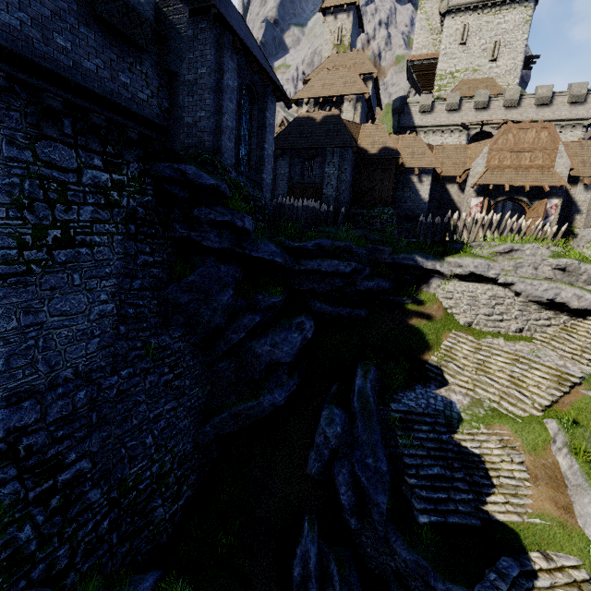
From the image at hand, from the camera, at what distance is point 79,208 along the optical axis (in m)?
7.48

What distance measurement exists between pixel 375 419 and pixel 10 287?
1174 cm

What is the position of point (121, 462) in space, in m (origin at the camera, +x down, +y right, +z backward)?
(5.09, -5.32, -9.03)

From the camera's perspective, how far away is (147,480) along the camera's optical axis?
9.76 metres

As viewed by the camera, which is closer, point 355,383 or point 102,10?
point 102,10

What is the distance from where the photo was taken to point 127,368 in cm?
923

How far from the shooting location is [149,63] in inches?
327

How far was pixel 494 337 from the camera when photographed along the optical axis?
55.0ft

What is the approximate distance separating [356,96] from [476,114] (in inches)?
745

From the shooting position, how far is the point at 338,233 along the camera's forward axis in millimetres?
17156

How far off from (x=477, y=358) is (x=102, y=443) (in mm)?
16570

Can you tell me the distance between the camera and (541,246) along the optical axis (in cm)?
1769

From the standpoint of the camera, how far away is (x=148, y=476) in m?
9.81

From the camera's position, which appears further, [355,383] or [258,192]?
[258,192]

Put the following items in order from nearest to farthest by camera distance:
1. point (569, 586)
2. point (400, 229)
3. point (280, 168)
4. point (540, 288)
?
point (569, 586), point (540, 288), point (280, 168), point (400, 229)

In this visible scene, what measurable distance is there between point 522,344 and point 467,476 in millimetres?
8941

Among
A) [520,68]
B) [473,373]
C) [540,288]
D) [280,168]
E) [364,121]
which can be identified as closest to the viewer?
[473,373]

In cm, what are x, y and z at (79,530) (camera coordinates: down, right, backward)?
(615, -564, -773)

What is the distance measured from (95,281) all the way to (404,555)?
1200 centimetres

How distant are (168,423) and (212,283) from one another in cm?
532

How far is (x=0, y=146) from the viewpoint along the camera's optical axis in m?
5.90

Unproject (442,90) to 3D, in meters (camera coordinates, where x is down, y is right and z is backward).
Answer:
(-27.99, 20.06, -40.25)
